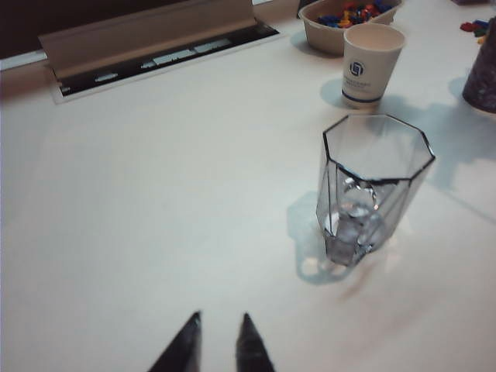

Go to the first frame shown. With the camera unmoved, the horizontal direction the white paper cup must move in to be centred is left.
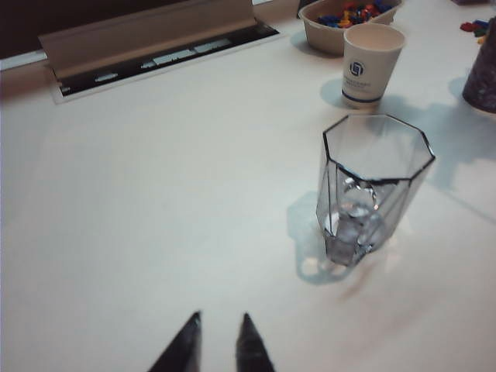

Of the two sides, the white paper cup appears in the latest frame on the right.
